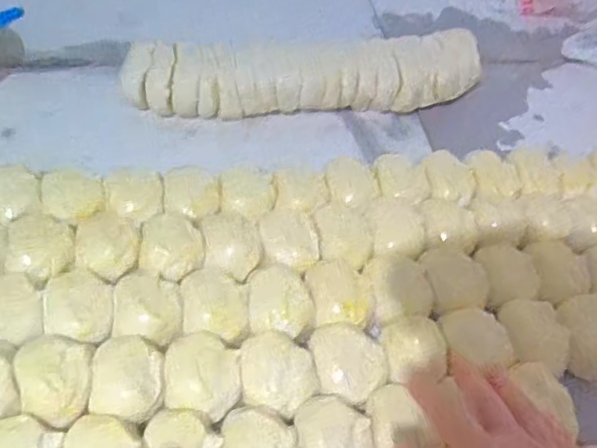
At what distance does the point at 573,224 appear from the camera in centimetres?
49.0

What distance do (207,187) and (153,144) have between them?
0.111m

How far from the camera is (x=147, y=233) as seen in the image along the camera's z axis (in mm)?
445

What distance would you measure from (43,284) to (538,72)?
0.606m

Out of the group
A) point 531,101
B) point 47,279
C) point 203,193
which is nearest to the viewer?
point 47,279

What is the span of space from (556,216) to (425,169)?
121 mm

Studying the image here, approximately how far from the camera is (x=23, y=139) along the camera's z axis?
554 millimetres

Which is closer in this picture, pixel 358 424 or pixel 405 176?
pixel 358 424

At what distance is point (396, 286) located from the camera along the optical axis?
1.452ft

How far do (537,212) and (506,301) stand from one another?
4.08 inches

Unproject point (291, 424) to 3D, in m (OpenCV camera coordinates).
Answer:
(-0.005, 0.134, 0.372)

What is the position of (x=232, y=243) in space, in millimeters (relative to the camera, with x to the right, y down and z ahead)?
(-53, 16, 444)

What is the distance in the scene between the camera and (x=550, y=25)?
768 millimetres

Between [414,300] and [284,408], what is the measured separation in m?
0.133

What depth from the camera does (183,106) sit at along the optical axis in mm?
561

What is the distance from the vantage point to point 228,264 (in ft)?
1.439

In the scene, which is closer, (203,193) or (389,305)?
(389,305)

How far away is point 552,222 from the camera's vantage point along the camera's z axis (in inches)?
19.21

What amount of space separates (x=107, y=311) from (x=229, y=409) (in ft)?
0.372

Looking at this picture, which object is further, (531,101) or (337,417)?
(531,101)

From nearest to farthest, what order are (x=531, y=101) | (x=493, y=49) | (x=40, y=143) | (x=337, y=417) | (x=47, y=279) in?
(x=337, y=417)
(x=47, y=279)
(x=40, y=143)
(x=531, y=101)
(x=493, y=49)

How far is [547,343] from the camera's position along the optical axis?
0.423 metres

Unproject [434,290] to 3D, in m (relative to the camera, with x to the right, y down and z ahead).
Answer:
(0.107, 0.053, 0.441)
